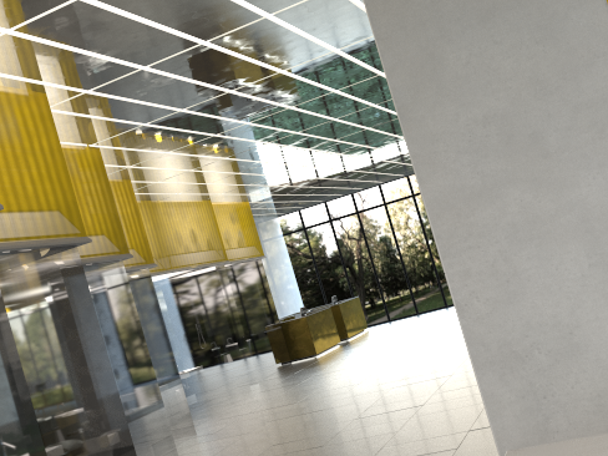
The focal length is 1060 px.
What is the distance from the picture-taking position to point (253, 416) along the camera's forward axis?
2448 centimetres

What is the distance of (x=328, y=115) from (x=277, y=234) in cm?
2572

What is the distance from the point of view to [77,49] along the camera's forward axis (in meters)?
12.5

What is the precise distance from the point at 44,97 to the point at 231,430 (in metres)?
11.1

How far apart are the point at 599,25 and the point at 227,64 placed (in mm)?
7557

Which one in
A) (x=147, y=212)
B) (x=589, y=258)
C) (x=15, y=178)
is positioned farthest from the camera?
(x=147, y=212)

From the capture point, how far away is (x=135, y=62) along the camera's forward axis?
544 inches

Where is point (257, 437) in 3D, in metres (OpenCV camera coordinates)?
(-0.86, 3.99, 20.57)

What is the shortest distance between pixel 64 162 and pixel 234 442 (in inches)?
343

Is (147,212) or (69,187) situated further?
(147,212)

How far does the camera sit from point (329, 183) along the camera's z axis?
134 feet

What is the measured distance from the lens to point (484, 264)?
9143mm

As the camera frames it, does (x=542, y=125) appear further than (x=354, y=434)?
No

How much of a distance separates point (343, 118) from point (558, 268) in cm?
1635

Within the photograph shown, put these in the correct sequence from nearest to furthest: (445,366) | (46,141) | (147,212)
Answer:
(46,141) < (445,366) < (147,212)

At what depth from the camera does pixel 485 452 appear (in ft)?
45.6

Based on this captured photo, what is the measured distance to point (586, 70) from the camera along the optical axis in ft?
29.4

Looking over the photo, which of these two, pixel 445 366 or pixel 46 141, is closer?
pixel 46 141

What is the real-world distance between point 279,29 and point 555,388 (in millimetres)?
7229

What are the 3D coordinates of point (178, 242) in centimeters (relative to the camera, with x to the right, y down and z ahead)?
(-344, 37, 3018)

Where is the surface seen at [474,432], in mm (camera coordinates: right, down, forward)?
(2244, 2828, 15539)

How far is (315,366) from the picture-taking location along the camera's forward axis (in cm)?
3447

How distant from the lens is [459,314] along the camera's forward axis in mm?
9192
